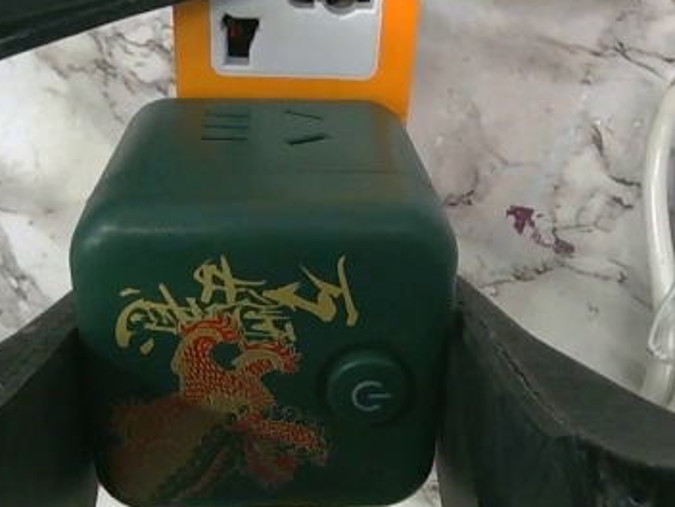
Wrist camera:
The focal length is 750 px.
Hey, how wide's the dark green cube plug?
Answer:
Approx. 5 centimetres.
Quick one: depth of the dark green cube plug?
Answer:
Approx. 10 centimetres.
